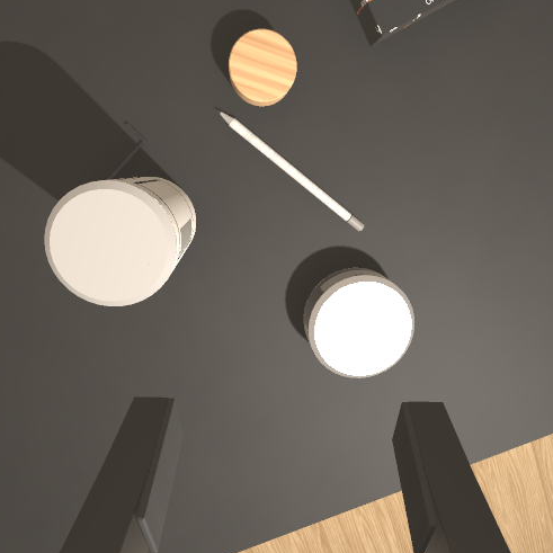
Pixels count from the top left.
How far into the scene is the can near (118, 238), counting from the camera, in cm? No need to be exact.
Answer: ~23 cm
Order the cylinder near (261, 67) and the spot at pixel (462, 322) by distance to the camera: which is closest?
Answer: The cylinder near (261, 67)
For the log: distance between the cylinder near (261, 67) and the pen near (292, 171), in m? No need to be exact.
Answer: ~0.08 m
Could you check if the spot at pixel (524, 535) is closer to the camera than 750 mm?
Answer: No
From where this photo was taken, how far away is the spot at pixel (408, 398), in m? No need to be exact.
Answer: ~0.40 m
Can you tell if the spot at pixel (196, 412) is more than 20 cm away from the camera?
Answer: Yes
